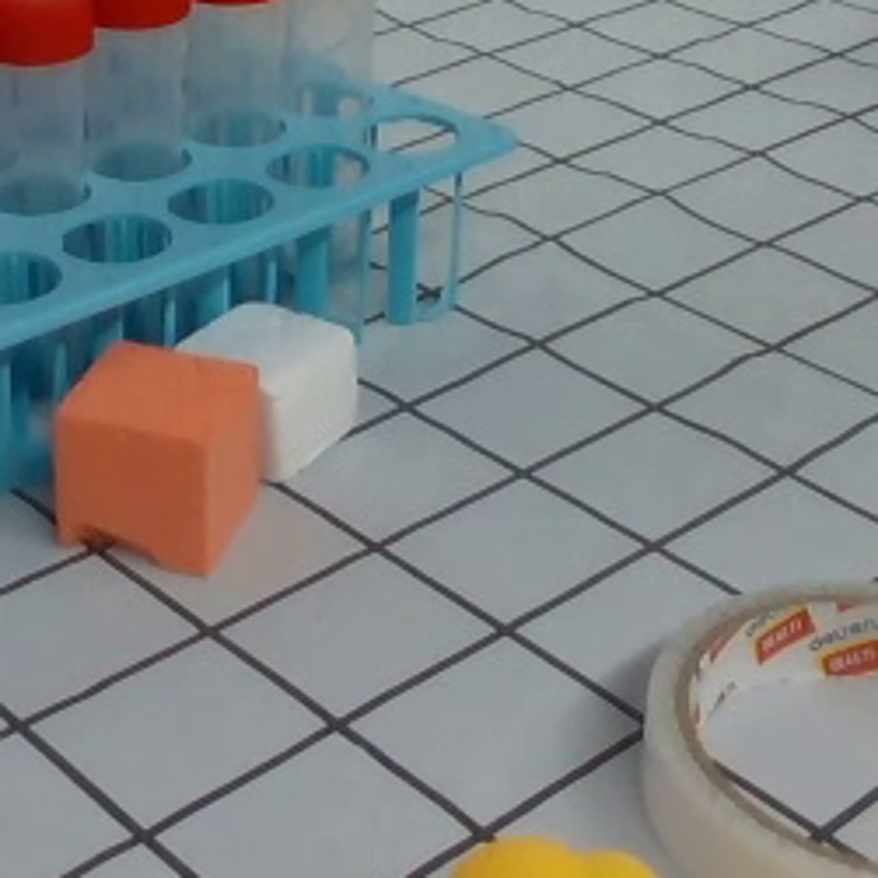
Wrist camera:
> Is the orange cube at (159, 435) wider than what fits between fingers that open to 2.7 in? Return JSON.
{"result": false}
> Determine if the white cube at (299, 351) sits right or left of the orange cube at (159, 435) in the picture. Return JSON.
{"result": "right"}
